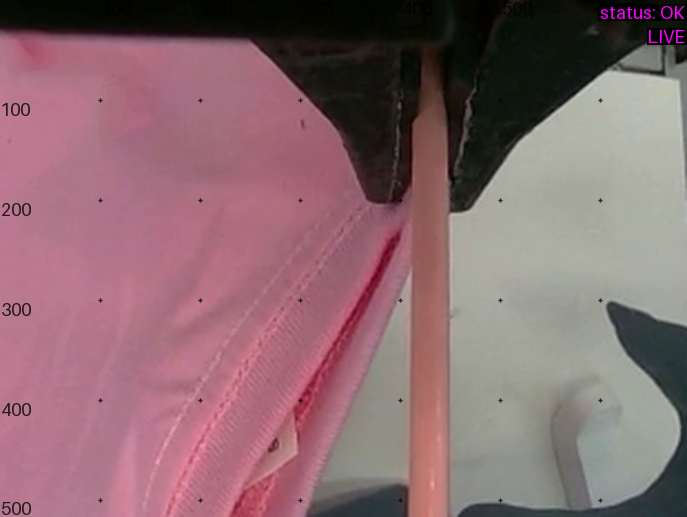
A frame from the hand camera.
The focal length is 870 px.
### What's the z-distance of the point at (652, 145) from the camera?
Approx. 0.489 metres.

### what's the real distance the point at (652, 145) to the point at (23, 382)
Approx. 0.374 metres.

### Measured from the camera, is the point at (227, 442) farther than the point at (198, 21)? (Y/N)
Y.

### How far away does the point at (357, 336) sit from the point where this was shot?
Approx. 0.148 metres.

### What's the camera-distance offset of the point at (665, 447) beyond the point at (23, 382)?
Approx. 0.219 metres.

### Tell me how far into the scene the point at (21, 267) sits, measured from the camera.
Approx. 0.251 metres.

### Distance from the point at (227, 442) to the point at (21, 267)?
Approx. 0.120 metres.

